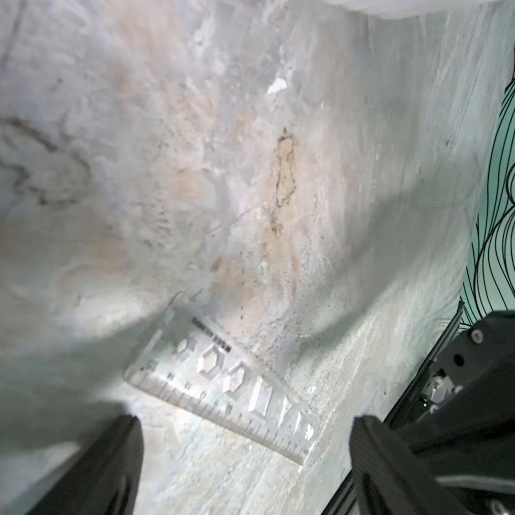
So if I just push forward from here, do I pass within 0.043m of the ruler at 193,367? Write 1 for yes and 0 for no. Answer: 1
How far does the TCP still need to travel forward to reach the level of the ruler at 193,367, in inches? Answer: Approx. 0.9in
